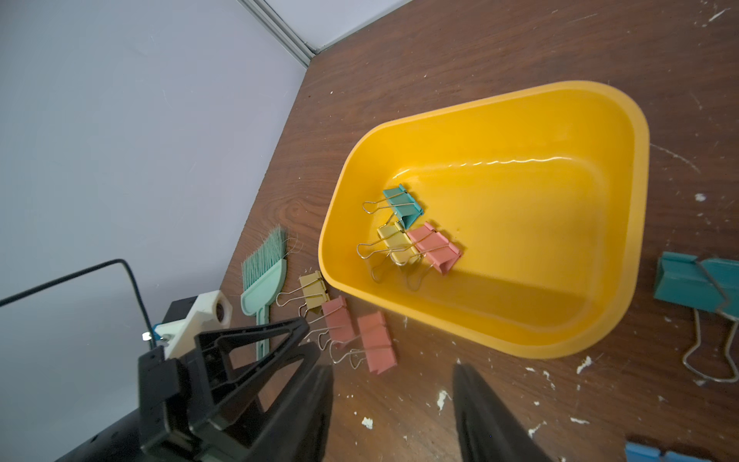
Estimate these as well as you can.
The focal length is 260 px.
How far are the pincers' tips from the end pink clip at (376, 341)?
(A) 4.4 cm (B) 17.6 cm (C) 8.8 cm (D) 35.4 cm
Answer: (B) 17.6 cm
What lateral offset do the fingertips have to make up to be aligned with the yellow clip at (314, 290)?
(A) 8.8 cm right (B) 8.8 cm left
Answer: (B) 8.8 cm left
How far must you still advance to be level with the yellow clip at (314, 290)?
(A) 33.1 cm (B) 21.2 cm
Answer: (B) 21.2 cm
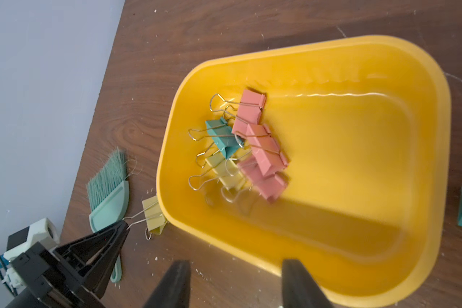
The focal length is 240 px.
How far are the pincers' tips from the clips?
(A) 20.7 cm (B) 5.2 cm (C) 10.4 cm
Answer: (A) 20.7 cm
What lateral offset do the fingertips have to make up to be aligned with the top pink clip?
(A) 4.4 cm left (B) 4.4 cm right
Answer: (B) 4.4 cm right
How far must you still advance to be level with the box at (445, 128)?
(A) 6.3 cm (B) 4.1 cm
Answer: (A) 6.3 cm
